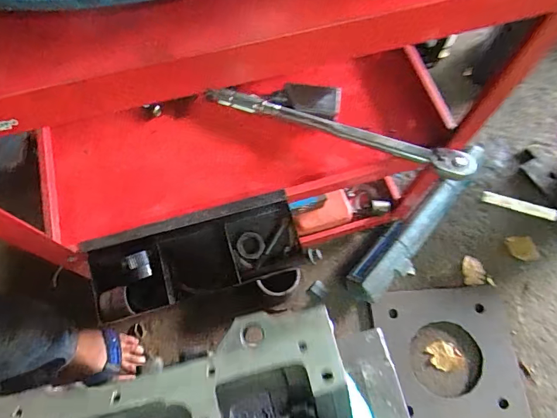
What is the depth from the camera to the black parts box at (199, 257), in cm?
60.2
